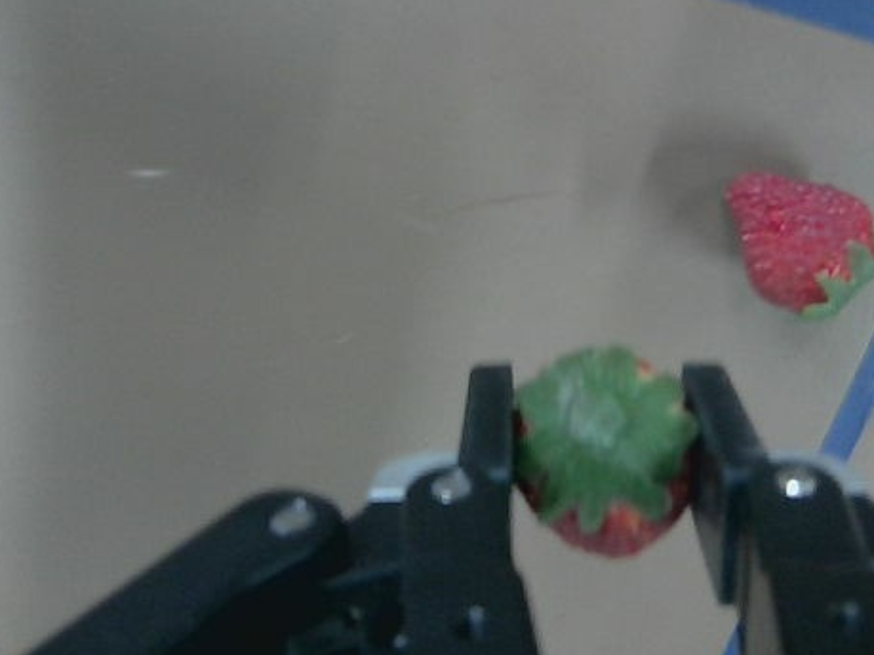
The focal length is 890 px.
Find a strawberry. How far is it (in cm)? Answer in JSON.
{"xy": [814, 242], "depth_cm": 19.5}
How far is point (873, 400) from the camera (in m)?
0.244
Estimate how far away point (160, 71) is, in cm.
19.0
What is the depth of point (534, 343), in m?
0.226
